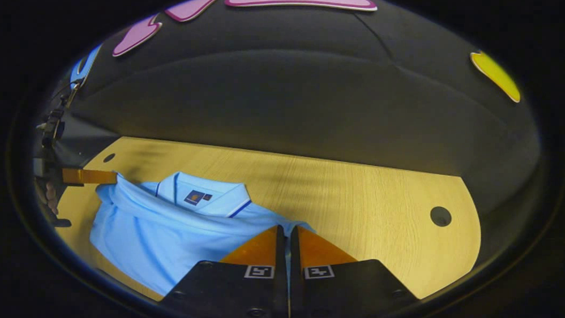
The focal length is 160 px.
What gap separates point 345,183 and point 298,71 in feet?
0.747

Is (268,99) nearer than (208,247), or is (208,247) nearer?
(208,247)

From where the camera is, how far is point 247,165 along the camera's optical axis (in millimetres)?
329

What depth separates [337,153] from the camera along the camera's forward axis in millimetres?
307

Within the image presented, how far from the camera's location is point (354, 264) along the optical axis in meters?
0.062

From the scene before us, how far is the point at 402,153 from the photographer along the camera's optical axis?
250 millimetres

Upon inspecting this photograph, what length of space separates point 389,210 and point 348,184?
9.9cm

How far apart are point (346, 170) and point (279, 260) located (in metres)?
0.267

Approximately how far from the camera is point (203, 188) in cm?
26.8

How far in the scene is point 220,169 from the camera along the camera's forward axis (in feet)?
1.046

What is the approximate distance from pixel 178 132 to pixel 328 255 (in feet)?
1.435

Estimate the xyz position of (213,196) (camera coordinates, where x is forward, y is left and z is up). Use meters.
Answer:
(0.255, 0.120, -0.071)

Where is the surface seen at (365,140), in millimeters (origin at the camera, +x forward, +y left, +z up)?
(256, -144, 39)

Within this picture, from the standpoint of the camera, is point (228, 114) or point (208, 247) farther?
point (228, 114)

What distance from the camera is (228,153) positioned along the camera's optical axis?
1.187 feet

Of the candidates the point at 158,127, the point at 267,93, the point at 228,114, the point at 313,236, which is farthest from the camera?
the point at 158,127

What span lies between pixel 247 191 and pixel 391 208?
262mm

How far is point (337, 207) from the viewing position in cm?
24.0

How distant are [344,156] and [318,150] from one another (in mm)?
55

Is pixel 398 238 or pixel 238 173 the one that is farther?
pixel 238 173

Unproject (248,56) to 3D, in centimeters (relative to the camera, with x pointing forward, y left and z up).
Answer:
(16.4, 4.5, 15.4)

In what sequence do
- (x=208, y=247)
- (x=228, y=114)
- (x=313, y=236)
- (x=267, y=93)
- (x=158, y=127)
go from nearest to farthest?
1. (x=313, y=236)
2. (x=208, y=247)
3. (x=267, y=93)
4. (x=228, y=114)
5. (x=158, y=127)

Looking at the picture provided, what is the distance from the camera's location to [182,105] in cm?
26.1
